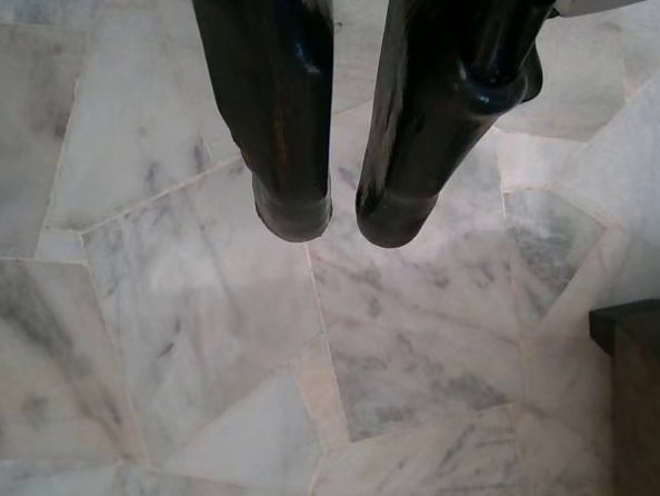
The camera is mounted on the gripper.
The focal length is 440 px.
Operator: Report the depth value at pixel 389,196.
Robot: 7.9 centimetres
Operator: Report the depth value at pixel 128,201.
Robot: 62.4 centimetres
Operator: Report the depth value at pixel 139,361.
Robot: 66.6 centimetres
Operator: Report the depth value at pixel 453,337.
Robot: 69.7 centimetres
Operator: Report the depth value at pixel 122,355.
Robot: 66.3 centimetres
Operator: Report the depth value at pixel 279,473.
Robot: 71.1 centimetres
